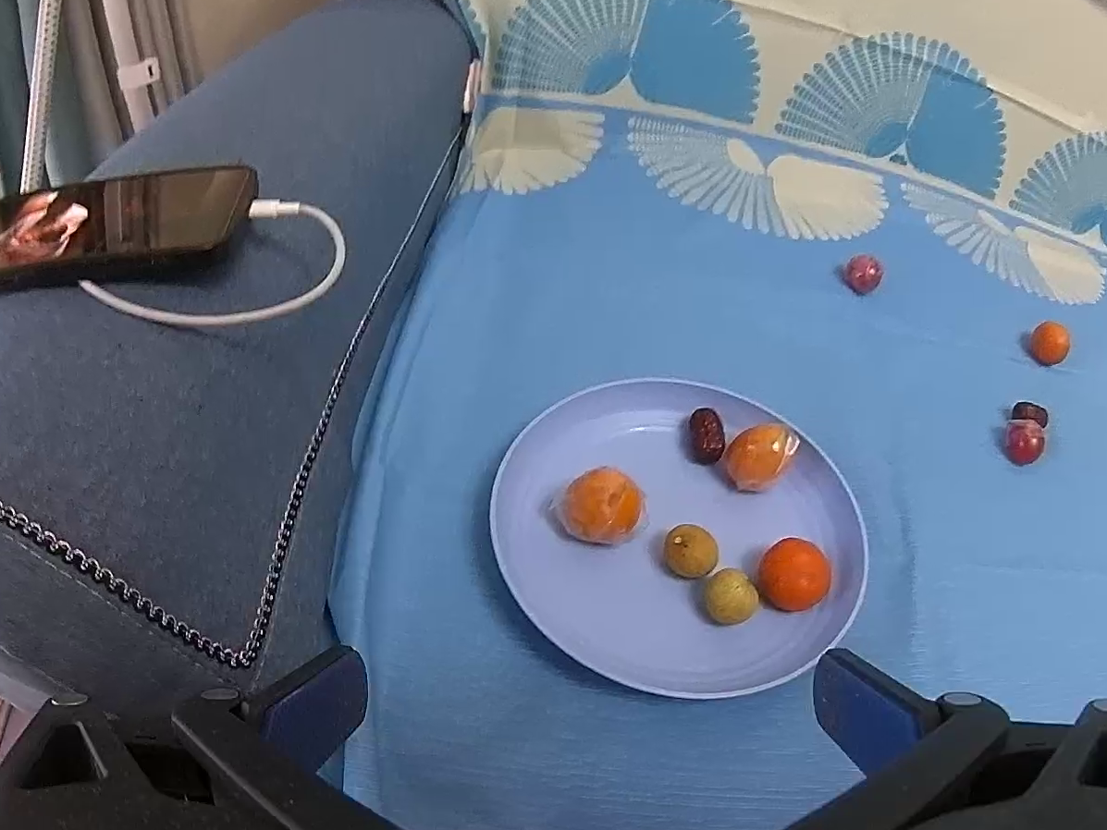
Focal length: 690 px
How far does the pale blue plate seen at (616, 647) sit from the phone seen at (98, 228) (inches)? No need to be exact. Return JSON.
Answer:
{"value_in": 12}
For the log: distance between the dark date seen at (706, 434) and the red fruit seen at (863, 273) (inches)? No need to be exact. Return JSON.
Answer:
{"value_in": 10}
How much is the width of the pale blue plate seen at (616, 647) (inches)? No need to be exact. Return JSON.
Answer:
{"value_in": 8}
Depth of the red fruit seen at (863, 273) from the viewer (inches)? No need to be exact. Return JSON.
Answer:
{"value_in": 20}
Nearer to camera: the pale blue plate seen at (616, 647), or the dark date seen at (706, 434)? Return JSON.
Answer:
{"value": "pale blue plate"}
